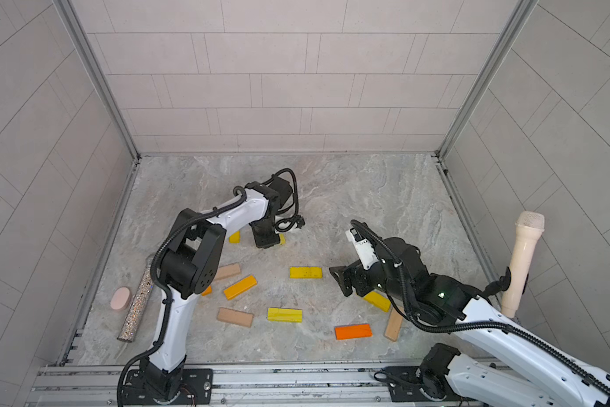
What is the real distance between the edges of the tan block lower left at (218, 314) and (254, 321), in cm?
9.8
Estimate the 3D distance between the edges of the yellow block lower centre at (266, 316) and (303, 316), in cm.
9.5
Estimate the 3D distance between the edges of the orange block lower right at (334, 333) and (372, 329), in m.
0.099
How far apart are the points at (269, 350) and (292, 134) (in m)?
0.718
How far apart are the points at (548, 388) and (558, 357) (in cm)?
4.7
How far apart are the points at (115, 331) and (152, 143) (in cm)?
65.6
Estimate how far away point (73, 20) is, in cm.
84.9
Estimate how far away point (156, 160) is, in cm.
121.0
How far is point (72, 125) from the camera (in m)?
0.901
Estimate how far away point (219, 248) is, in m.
0.568
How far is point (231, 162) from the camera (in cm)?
120.3
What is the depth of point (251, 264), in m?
0.947
